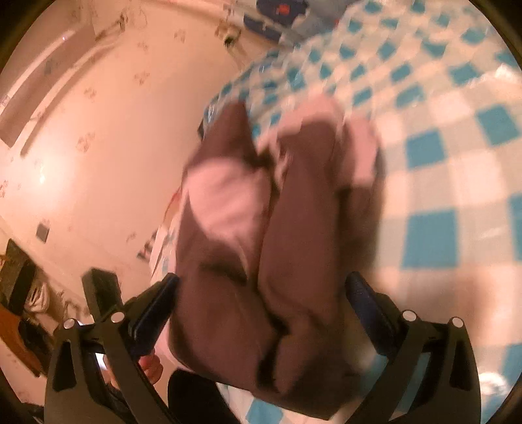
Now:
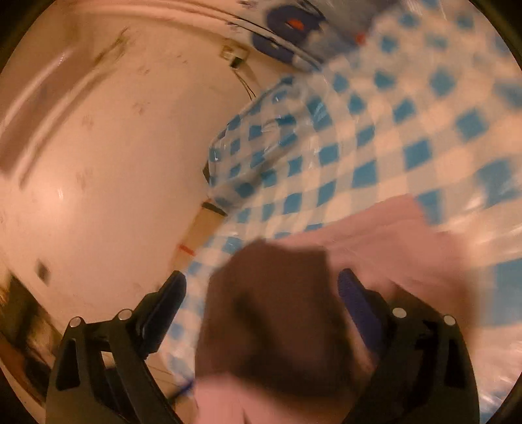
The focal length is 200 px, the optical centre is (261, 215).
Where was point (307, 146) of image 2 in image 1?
[285, 103]
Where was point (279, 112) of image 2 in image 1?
[265, 79]
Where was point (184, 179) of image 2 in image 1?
[180, 139]
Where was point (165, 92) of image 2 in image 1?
[163, 65]
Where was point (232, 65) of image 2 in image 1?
[226, 43]
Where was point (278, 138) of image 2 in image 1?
[262, 98]
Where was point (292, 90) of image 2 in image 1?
[276, 61]
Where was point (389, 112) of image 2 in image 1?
[347, 75]
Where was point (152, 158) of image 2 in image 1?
[151, 121]
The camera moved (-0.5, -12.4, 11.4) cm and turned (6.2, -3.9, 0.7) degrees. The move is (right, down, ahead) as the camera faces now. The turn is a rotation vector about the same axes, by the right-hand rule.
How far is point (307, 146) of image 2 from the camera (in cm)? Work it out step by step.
Same point in image 1: (285, 103)
Lens distortion: too large to triangulate
Estimated depth ≈ 49.5 cm
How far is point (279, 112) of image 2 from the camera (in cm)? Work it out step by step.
Same point in image 1: (265, 79)
Lens distortion: too large to triangulate
Estimated depth ≈ 54.8 cm
